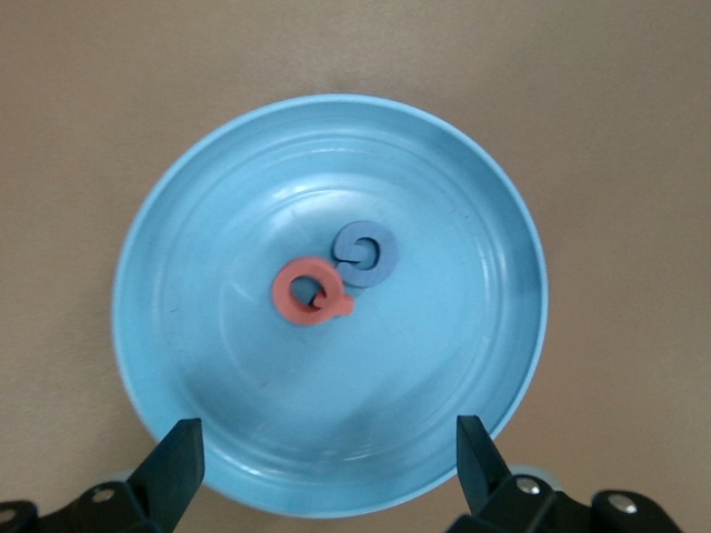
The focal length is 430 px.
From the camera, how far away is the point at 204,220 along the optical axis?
195 mm

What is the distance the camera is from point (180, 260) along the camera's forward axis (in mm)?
196

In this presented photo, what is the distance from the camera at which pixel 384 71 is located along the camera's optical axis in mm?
204

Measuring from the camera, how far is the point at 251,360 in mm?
213

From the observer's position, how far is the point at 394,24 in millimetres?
201

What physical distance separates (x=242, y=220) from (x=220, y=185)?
19 mm

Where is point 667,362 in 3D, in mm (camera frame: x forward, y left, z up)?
(256, -186, -57)

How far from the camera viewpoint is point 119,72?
0.19m

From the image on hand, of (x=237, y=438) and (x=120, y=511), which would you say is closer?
(x=120, y=511)

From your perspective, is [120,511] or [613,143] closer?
[120,511]

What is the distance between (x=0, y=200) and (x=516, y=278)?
24.1 cm

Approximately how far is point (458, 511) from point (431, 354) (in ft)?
0.34

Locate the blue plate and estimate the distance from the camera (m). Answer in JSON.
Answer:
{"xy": [211, 222], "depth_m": 0.197}

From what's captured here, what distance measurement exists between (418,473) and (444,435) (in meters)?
0.02

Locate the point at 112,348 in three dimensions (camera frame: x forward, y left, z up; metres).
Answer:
(0.207, 0.119, -0.039)

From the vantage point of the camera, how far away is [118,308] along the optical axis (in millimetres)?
178

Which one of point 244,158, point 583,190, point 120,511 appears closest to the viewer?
point 120,511

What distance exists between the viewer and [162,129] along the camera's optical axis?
0.637 feet
